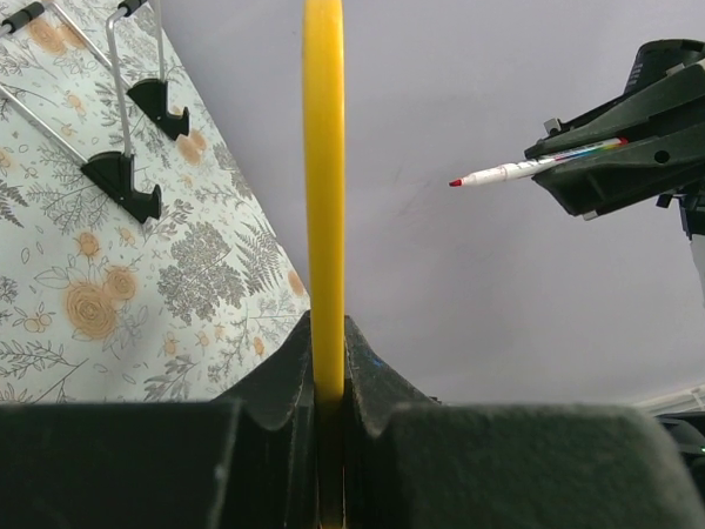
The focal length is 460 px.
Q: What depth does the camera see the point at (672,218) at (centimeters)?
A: 64.6
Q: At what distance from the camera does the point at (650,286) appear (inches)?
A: 26.8
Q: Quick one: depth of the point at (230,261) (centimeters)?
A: 53.7
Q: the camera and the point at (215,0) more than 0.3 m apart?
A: Yes
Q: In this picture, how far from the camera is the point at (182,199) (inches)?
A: 19.6
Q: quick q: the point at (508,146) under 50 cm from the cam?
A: No
